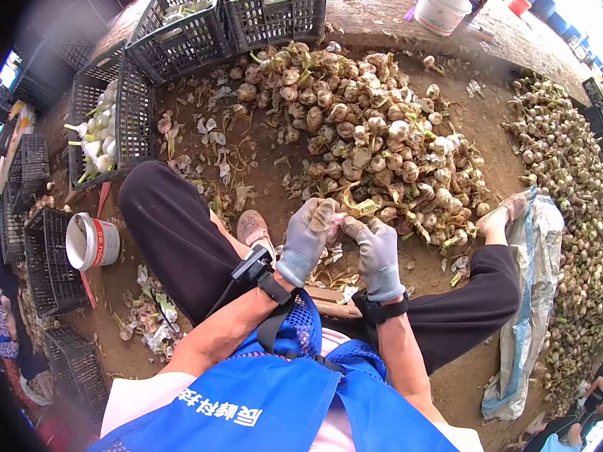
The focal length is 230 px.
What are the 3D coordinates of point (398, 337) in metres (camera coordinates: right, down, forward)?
(0.139, 0.166, 0.294)

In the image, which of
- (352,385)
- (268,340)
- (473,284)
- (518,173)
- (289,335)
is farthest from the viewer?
(518,173)

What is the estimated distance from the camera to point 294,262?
32.4 centimetres

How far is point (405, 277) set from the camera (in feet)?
2.10

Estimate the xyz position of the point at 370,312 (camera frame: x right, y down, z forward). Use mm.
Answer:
(103, 132, 325)

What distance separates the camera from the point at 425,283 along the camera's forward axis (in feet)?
2.10

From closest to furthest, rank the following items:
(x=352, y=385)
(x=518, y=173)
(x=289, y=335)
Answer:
1. (x=352, y=385)
2. (x=289, y=335)
3. (x=518, y=173)

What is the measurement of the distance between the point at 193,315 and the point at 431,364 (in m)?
0.41

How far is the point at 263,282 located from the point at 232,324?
0.08m

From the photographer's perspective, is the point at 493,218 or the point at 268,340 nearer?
the point at 268,340

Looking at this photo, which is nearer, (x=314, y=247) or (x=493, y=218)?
(x=314, y=247)

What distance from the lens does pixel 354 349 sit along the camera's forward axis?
295 mm

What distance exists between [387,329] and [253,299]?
0.658ft

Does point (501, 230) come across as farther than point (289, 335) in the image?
Yes

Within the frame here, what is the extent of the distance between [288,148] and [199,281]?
499 mm

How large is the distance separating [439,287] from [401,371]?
460 millimetres

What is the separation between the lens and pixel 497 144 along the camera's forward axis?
66.8 cm

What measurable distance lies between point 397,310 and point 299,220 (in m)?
0.20

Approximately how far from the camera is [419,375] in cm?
26.7

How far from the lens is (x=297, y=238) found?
1.073ft

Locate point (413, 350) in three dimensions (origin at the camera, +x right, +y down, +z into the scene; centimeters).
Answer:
(16.3, 19.0, 28.6)

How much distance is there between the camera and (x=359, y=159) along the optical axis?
22.05 inches

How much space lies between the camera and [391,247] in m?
0.32
